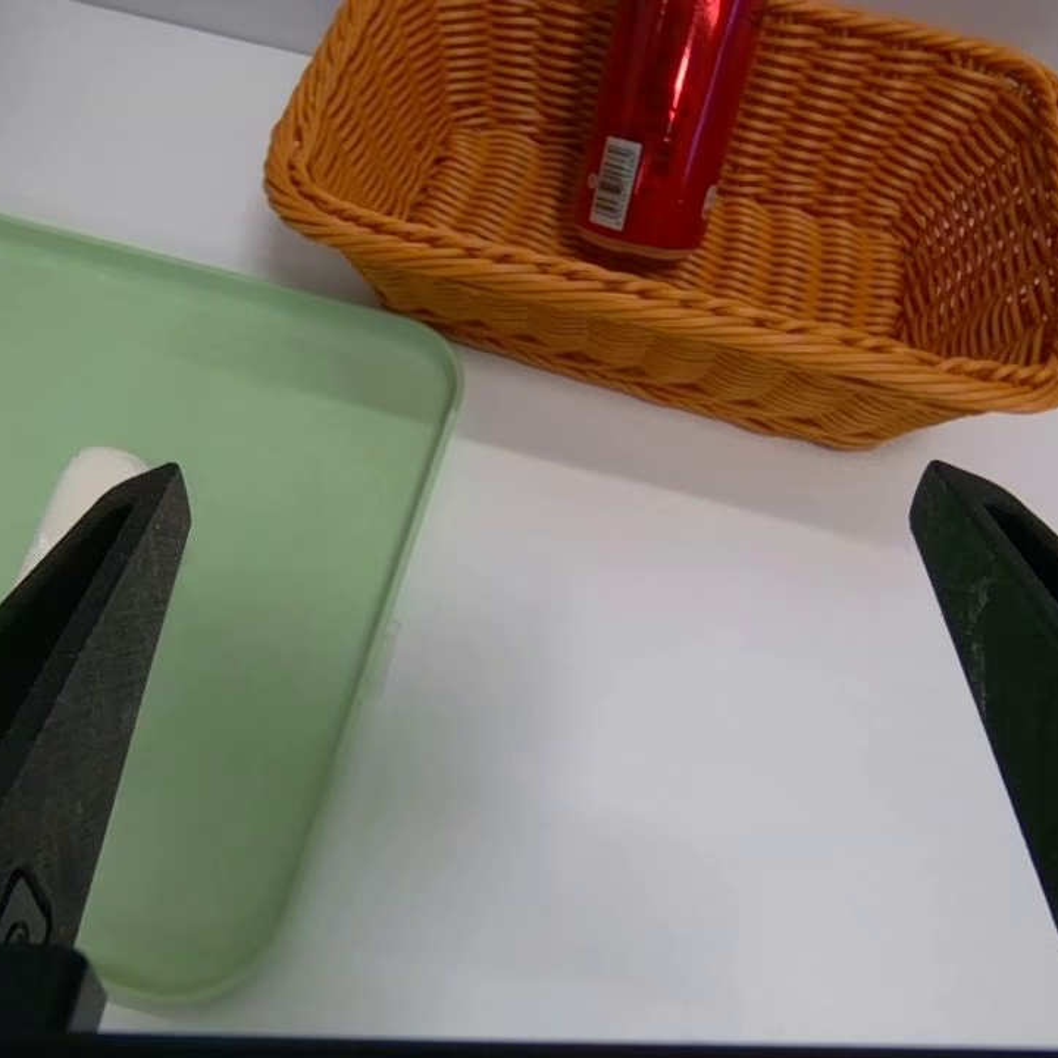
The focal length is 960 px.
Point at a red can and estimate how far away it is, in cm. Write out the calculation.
Position in the image: (682, 46)
Endpoints: (598, 105), (729, 135)
Apparent size = √((729 - 598)² + (135 - 105)²) = 134 px
Physical size ≈ 5.4 cm
Distance = focal length × physical size / apparent size = 960 × 5.4 / 134 = 38.7 cm
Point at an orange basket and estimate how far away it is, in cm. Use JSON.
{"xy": [936, 313], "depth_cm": 40.5}
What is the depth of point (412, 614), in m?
0.35
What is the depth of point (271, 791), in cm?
31.5
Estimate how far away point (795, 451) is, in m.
0.40
